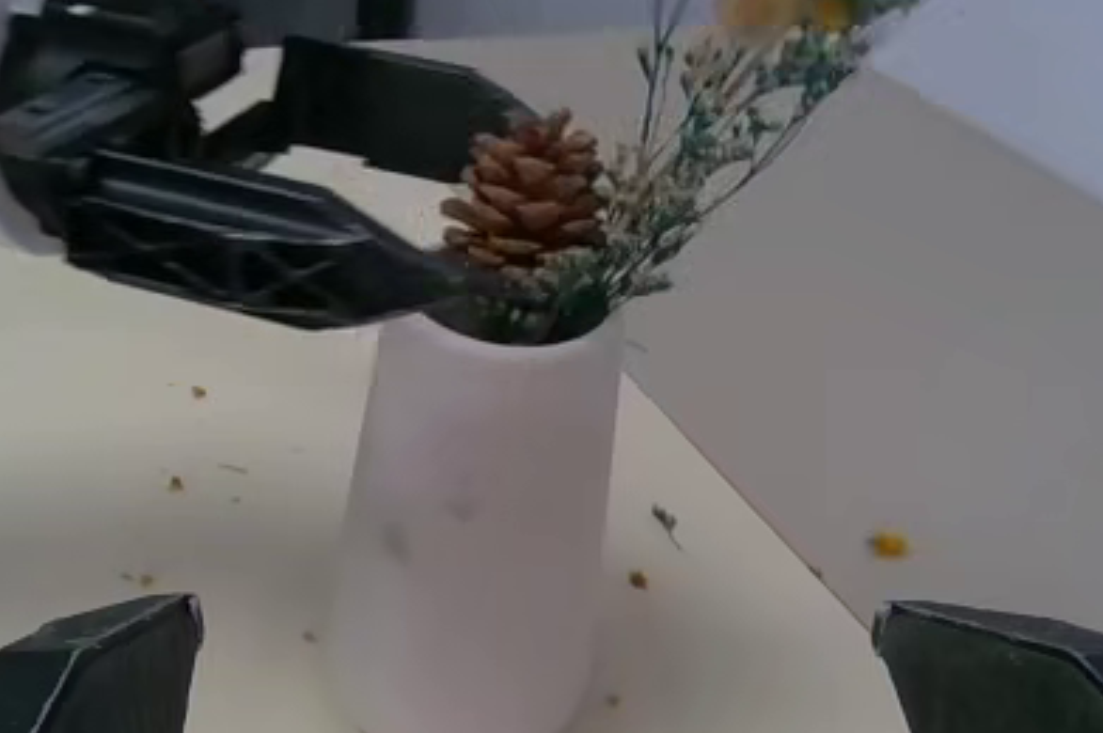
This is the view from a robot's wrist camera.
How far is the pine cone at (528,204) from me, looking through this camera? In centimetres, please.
25
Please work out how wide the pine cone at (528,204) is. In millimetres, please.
33
